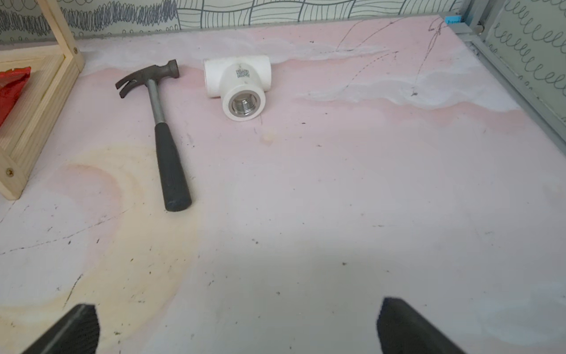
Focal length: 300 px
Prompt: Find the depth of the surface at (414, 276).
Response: The camera is 7.8 inches from the surface at (414, 276).

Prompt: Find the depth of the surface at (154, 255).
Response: The camera is 7.5 inches from the surface at (154, 255).

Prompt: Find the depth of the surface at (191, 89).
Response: The camera is 11.3 inches from the surface at (191, 89).

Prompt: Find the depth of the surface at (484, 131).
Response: The camera is 10.7 inches from the surface at (484, 131).

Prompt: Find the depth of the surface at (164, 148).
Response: The camera is 8.9 inches from the surface at (164, 148).

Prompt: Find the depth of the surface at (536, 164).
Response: The camera is 10.0 inches from the surface at (536, 164).

